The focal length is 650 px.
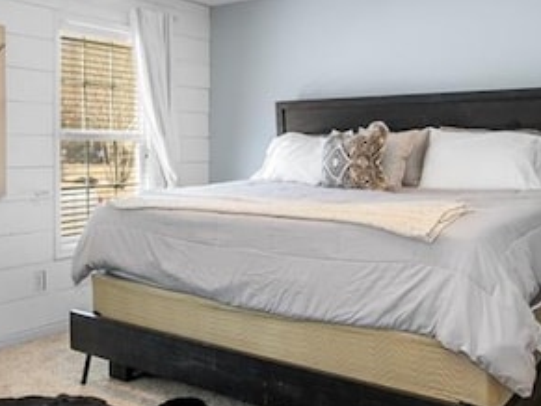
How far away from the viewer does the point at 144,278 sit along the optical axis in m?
2.84

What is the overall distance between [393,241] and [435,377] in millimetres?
434

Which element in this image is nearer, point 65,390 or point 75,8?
point 65,390

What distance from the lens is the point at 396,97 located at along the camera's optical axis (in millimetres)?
4176

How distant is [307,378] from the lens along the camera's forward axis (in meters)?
2.36

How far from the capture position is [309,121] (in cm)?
452

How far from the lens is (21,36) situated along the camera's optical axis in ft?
11.8

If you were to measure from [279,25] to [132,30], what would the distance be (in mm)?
1100

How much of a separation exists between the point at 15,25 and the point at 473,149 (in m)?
2.64

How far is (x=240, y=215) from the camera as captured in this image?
8.43 ft

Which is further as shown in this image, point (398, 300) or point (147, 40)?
point (147, 40)

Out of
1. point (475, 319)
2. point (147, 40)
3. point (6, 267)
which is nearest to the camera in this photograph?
point (475, 319)

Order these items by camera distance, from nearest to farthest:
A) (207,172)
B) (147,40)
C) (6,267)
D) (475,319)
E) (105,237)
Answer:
1. (475,319)
2. (105,237)
3. (6,267)
4. (147,40)
5. (207,172)

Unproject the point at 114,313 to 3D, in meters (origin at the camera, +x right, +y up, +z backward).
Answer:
(-0.72, -0.51, -2.96)

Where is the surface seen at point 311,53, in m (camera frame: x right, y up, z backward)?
(0.28, 1.07, -4.60)

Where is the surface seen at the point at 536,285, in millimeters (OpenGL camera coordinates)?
(922, -283, -2406)

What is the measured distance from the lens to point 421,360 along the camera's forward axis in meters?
2.14

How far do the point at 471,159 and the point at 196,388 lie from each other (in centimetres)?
181

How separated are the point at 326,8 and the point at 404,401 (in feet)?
10.1

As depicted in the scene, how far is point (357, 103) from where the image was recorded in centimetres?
430

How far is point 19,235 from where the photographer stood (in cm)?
368

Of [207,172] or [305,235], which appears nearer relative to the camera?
[305,235]

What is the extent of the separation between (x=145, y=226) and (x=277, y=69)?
231 centimetres
